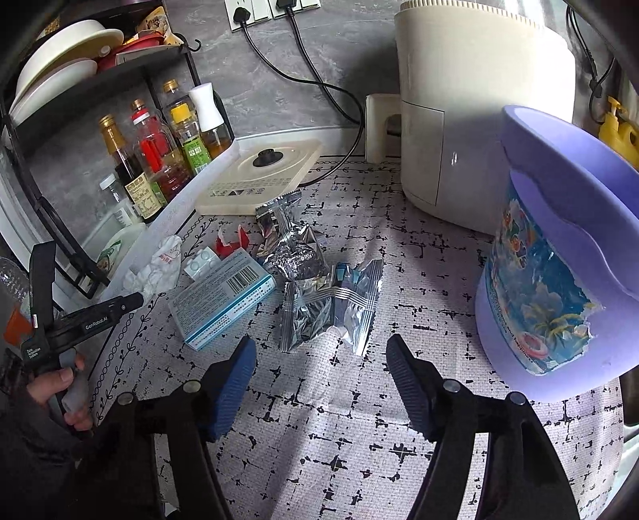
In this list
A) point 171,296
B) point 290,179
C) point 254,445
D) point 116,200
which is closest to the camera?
point 254,445

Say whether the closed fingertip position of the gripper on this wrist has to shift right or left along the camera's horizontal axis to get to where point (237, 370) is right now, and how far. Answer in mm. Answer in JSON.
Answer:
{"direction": "left", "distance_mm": 34}

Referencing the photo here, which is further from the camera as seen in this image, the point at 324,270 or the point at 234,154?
the point at 234,154

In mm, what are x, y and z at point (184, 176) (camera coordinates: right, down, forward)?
(-259, -188, 393)

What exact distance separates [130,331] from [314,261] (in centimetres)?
25.3

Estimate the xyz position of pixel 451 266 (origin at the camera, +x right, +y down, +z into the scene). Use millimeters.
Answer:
(135, -8, 225)

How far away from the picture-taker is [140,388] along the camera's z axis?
7.41 inches

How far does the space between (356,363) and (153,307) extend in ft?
0.843

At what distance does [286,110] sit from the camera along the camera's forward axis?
407 millimetres

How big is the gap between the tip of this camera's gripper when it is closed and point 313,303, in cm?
5.8

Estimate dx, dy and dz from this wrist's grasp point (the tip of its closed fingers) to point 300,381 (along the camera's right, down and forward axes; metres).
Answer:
(-0.016, 0.046, 0.048)

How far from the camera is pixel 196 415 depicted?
0.062 metres

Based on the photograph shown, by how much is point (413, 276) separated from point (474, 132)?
6.04 inches

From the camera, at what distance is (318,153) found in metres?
0.401

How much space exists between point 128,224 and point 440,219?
568mm

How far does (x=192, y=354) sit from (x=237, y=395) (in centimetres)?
15.9

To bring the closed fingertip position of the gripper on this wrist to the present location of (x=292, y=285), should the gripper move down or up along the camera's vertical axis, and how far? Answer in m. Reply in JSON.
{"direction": "up", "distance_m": 0.027}

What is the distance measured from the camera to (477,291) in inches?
7.09

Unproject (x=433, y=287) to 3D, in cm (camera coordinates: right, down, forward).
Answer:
(10.8, 1.3, 21.4)

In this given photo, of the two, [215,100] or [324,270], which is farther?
[215,100]

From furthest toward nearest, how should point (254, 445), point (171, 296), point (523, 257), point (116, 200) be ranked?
1. point (116, 200)
2. point (171, 296)
3. point (254, 445)
4. point (523, 257)

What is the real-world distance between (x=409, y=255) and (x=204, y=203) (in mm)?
302

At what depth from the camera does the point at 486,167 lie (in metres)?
0.178

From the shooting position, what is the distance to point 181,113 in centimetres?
33.3

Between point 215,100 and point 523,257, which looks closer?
point 523,257

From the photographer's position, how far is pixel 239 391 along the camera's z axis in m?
0.088

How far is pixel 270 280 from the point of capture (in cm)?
23.2
